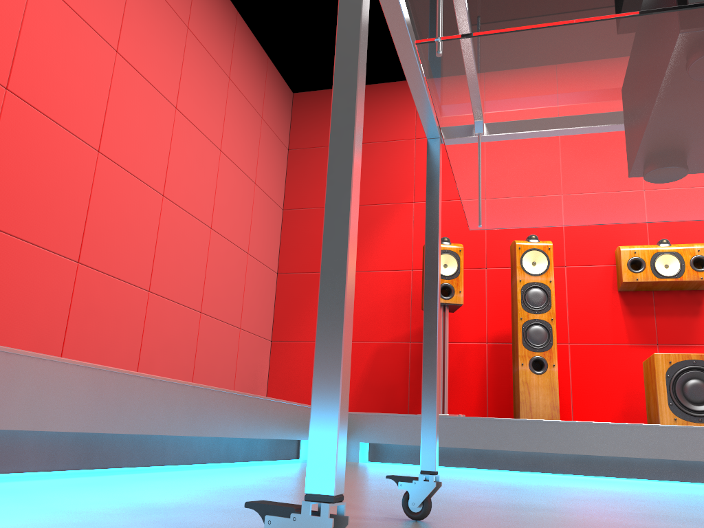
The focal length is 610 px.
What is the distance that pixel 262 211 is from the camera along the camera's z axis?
167 inches

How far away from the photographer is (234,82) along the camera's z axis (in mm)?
3896

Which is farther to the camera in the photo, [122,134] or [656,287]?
[656,287]

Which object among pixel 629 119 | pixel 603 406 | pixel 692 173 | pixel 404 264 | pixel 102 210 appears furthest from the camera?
pixel 404 264

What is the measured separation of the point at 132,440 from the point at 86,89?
5.02ft

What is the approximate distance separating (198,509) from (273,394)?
10.9 feet

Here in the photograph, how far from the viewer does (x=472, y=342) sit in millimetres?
3946

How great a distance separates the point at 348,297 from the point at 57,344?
2.20m

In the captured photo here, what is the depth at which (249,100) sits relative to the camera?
4.10 meters

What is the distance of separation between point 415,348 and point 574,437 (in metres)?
1.32

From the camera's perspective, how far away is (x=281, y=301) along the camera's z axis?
4.40 meters

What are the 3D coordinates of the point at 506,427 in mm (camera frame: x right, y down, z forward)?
(760, 804, 3004)

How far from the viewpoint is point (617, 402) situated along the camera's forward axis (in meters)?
3.62

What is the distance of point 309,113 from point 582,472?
3.19 metres

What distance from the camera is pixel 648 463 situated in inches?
117

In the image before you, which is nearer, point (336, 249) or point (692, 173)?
point (336, 249)

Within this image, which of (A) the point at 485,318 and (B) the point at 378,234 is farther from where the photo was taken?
(B) the point at 378,234

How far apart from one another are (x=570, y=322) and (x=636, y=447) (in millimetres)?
1107

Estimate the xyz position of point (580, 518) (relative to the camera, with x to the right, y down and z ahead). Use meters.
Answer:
(0.41, 0.46, 1.11)

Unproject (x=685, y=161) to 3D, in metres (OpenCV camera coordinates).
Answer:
(0.42, -0.13, 0.77)

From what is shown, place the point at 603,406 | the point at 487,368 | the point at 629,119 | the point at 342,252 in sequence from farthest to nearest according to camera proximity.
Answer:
1. the point at 487,368
2. the point at 603,406
3. the point at 629,119
4. the point at 342,252

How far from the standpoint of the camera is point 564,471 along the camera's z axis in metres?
3.06

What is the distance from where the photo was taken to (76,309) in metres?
2.48
